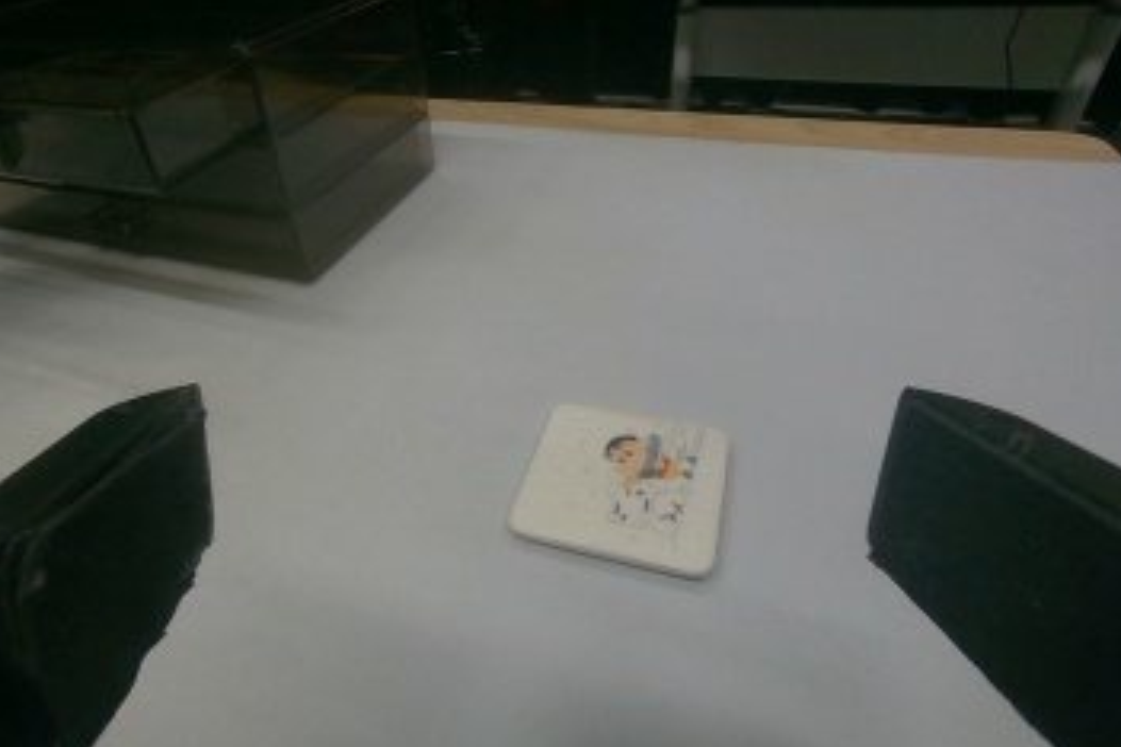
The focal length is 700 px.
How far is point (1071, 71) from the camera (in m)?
1.404
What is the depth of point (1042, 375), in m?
0.237
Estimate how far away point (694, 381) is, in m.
0.251
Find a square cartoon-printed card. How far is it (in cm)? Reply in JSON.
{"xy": [621, 490], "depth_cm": 21.0}
